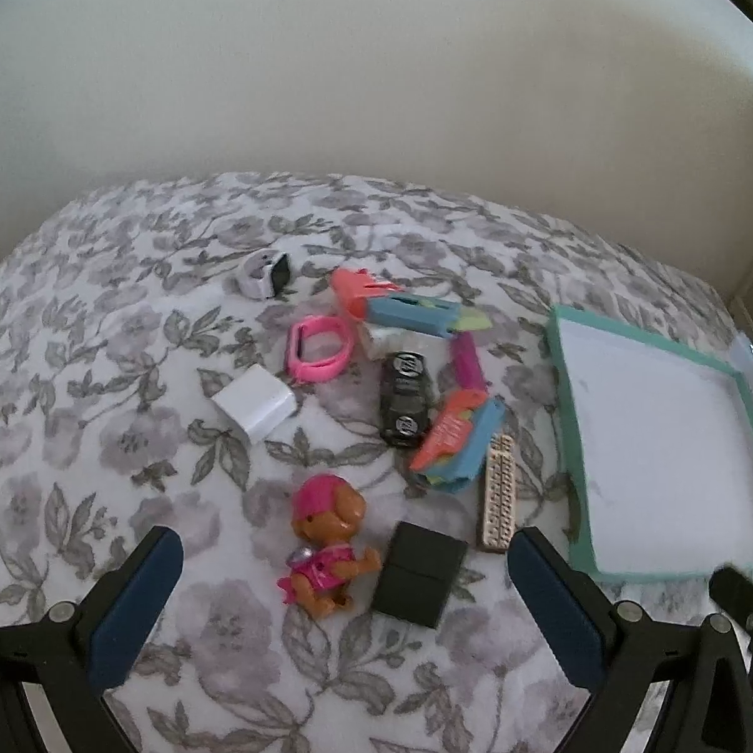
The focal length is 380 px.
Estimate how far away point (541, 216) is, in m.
0.45
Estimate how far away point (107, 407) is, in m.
0.27
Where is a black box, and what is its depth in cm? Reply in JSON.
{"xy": [418, 574], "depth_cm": 18.5}
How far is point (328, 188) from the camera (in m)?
0.47
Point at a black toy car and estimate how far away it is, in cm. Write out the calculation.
Position in the image: (405, 398)
Edge pixels: (406, 351), (406, 449)
Apparent size = 449 - 351 = 98 px
Actual size ~ 6.9 cm
Distance from the camera = focal length * actual size / apparent size = 380 * 6.9 / 98 = 26.8 cm
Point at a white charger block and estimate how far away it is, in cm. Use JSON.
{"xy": [255, 404], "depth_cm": 24.4}
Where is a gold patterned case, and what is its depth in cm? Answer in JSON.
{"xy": [499, 494], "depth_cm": 22.1}
